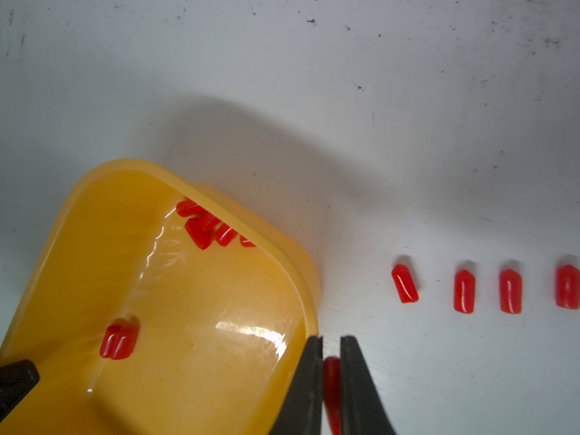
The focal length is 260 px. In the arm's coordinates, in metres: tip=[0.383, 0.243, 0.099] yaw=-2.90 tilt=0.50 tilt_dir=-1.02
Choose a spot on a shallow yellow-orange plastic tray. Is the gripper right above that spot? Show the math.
Shallow yellow-orange plastic tray: at (222, 306)
Spot straight below the gripper: (346, 281)
Error right in the image ≈ -0.092 m
Error up in the image ≈ -0.019 m
Image right, in the arm's axes = (cos(yaw), sin(yaw)) = (cos(-2.90), sin(-2.90)) = (-0.971, -0.239)
Image up, in the arm's axes = (-sin(yaw), cos(yaw)) = (0.239, -0.971)
Move = error right × image right + error up × image up = -0.092 × (-0.971, -0.239) + (-0.019) × (0.239, -0.971) = (0.085, 0.040) m
Target = tip + move = (0.383, 0.243) + (0.085, 0.040) = (0.468, 0.283) m
Distance to move = √(0.085² + 0.040²) = 0.094 m
Lined up (within 0.02 m)? 0.094 ≥ 0.02, so no
